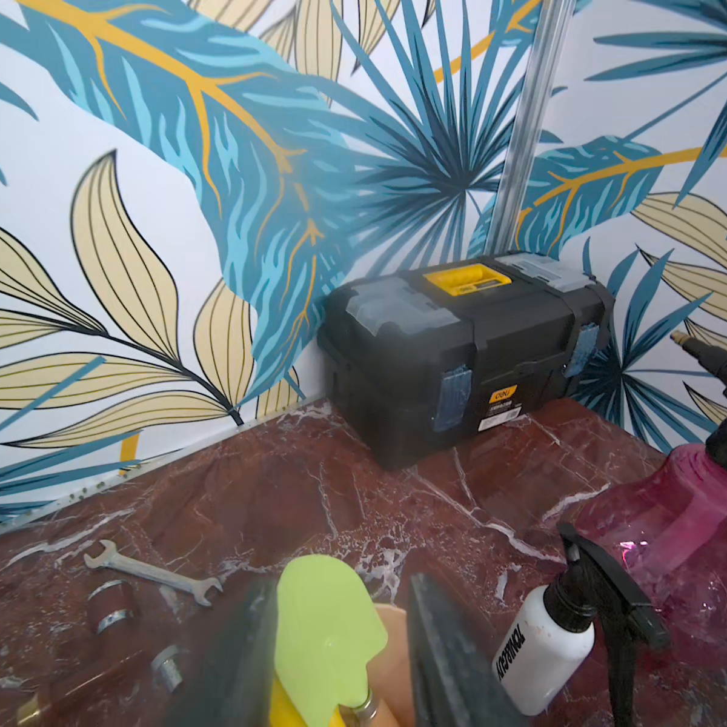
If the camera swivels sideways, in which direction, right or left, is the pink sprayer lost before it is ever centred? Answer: left
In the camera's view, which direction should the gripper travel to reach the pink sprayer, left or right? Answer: right
